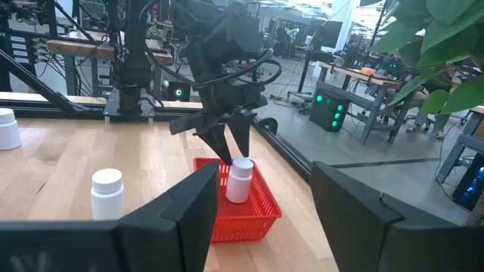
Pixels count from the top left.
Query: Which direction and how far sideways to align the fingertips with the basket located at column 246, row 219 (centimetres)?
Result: left by 0.5
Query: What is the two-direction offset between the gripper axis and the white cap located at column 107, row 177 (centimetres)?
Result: left by 19.2 / down by 11.1
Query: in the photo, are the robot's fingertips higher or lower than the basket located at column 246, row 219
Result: higher
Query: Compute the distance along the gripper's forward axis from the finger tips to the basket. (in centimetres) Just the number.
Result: 16.9
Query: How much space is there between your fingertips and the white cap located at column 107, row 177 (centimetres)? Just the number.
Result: 29.1
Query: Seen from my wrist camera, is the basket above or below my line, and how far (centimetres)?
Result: down by 16.2
